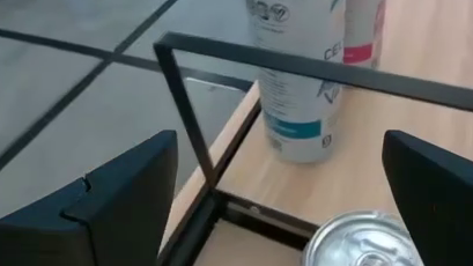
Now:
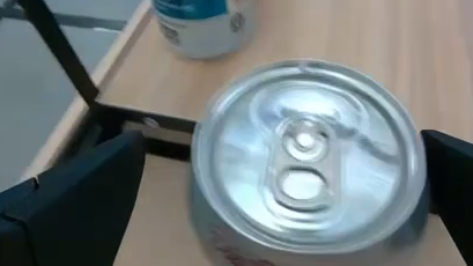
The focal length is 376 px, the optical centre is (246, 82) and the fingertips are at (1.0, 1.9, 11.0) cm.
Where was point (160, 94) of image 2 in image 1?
[263, 187]
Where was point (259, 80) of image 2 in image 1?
[346, 220]
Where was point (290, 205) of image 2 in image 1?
out of view
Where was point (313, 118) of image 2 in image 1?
[382, 256]
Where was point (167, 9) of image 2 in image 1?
[275, 127]
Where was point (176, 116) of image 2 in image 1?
[274, 208]
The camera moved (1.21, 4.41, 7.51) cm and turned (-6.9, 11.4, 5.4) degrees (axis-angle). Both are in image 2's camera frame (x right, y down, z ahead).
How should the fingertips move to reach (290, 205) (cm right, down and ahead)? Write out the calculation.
Match in image 1: out of view, so can't triangulate
Estimated depth ~ 9.2 cm
Right of the camera = (x - centre x) * depth / focal length = (290 - 246) * 9.2 / 376 = 1.1 cm
Down from the camera = (y - centre y) * depth / focal length = (205 - 82) * 9.2 / 376 = 3.0 cm
From the fingertips = (right, down, depth) - fingertips = (1.1, 3.0, 9.2) - (1.0, 1.9, 11.0) = (0.1, 1.1, -1.8) cm
Between the fingers? yes
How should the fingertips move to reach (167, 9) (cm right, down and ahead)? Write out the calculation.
Match in image 1: (275, 127)
Lens distortion: small
Corrected for the turn = (275, 127) rotated by (6.9, -11.4, -5.4) degrees = (202, 82)
Shift in y = 82 - 9 = 73 px
Pixels from centre = 82 - 82 = 0 px
Depth = (focal length * move down - pixels from centre * move ahead) / shift = (376 * 4.41 - 0 * 7.51) / 73 = (1658.16 - 0) / 73 = 1658.16 / 73 = 22.7 cm
Right of the camera = (x - centre x) * depth / focal length = (167 - 246) * 22.7 / 376 = -4.8 cm
Down from the camera = (y - centre y) * depth / focal length = (9 - 82) * 22.7 / 376 = -4.4 cm
From the fingertips = (right, down, depth) - fingertips = (-4.8, -4.4, 22.7) - (1.0, 1.9, 11.0) = (-5.8, -6.3, 11.7) cm
Between the fingers? no
